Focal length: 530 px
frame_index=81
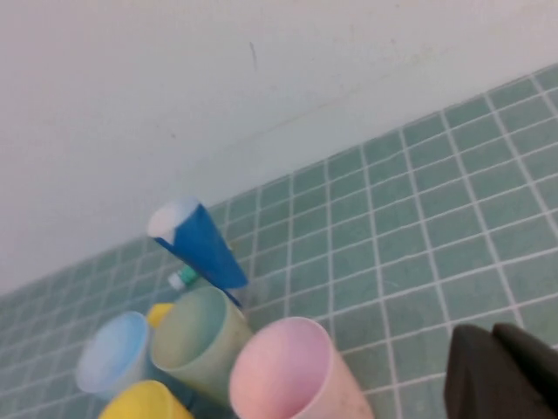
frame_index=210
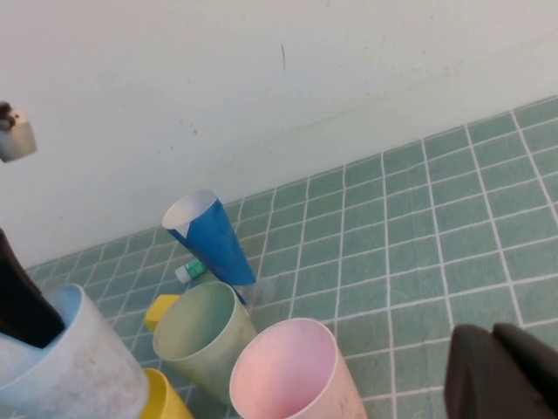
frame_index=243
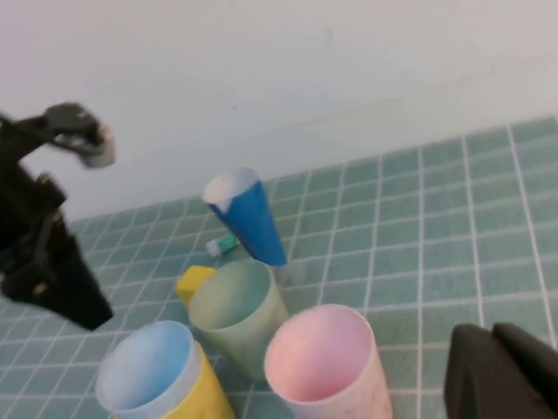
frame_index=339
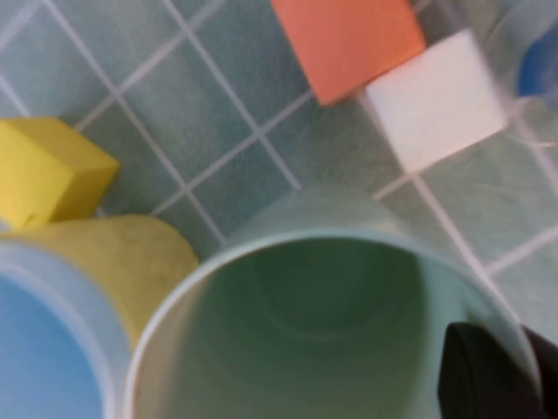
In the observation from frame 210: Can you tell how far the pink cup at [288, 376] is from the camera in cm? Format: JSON {"estimate_cm": 39.1}
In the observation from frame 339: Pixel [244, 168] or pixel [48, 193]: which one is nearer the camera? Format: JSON {"estimate": "pixel [48, 193]"}
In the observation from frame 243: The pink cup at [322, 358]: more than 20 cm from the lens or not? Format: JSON {"estimate": true}
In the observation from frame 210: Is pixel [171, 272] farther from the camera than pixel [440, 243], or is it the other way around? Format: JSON {"estimate": "pixel [171, 272]"}
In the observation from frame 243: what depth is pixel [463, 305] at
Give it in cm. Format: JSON {"estimate_cm": 45.2}
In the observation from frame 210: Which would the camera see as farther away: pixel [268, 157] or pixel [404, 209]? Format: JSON {"estimate": "pixel [268, 157]"}
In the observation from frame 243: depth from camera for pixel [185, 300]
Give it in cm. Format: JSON {"estimate_cm": 57.1}
